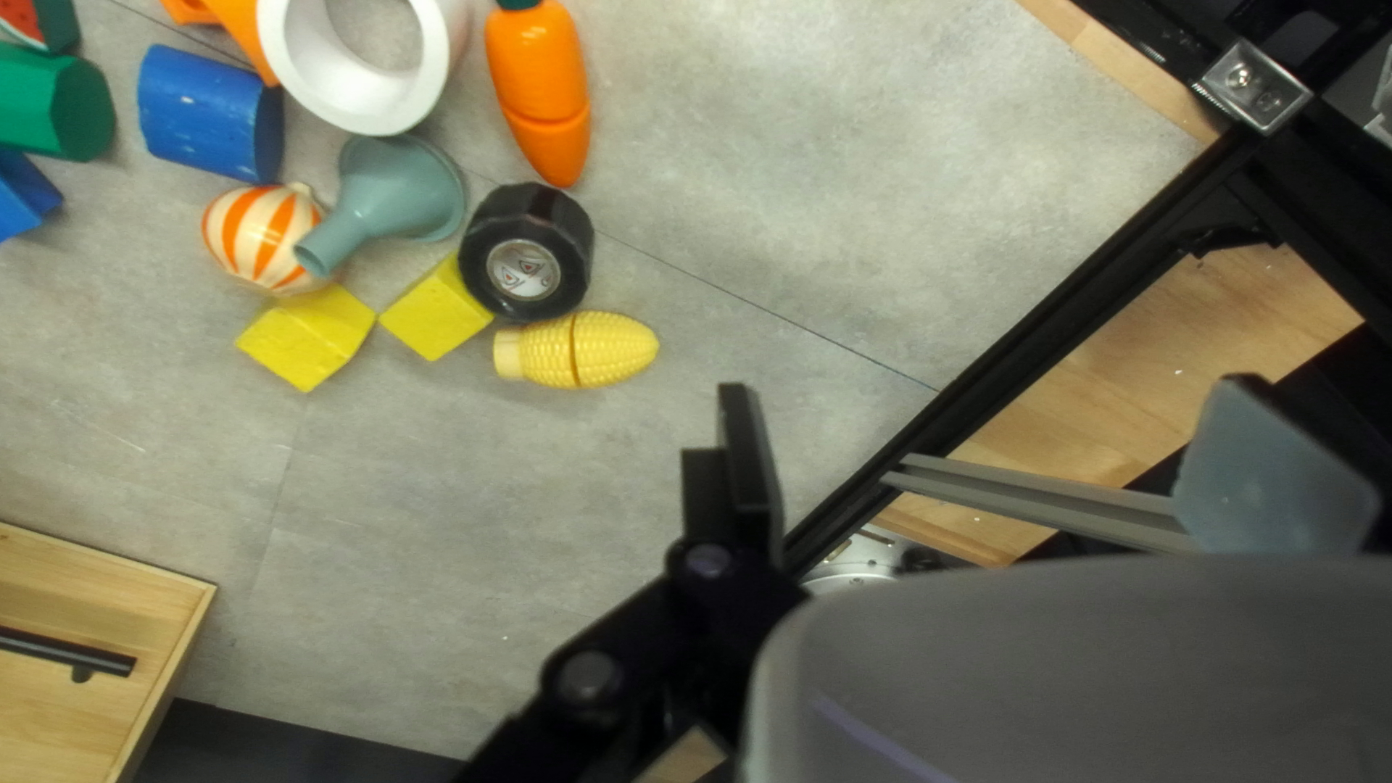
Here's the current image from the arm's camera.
Input: Output the position of the funnel relative to the camera: x, y, z in m, axes x right, y down, z forward.
Output: -0.124, -0.083, 0.320
Input: Output the position of the toy carrot relative to the camera: x, y, z in m, axes x right, y down, z forward.
Output: -0.053, -0.109, 0.280
Input: Along the camera axes (x right, y down, z forward), how far is the black roll from the camera in each direction? Give signed values in m.
Output: -0.068, -0.062, 0.328
Input: Report x, y, z in m for the toy corn, relative to the camera, with axes x right, y down, z forward.
Output: -0.052, -0.022, 0.362
